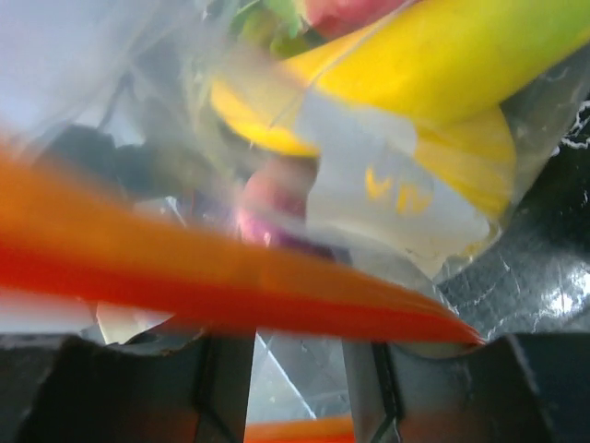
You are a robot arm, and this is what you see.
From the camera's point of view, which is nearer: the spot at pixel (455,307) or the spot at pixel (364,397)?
The spot at pixel (364,397) is in front.

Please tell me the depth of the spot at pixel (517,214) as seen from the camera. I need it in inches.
6.5 in, roughly.

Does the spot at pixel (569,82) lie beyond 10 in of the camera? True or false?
false

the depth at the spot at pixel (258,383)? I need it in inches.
15.9 in from the camera.

